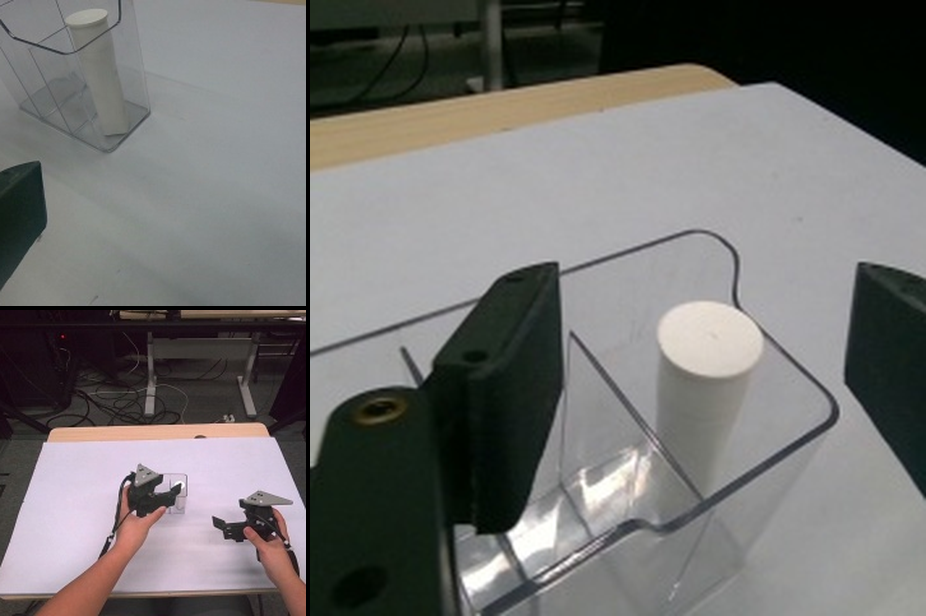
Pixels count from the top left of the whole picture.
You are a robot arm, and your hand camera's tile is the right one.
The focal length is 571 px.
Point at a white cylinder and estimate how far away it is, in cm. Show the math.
Pixel: (706, 381)
Edges: (660, 378), (739, 408)
Size in pixels = sqrt((739 - 660)^2 + (408 - 378)^2) = 85 px
Actual size: about 2.3 cm
Distance from the camera = focal length * actual size / size in pixels = 571 * 2.3 / 85 = 15.5 cm
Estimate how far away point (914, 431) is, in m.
0.09
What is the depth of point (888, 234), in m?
0.37
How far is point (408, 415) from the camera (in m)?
0.07
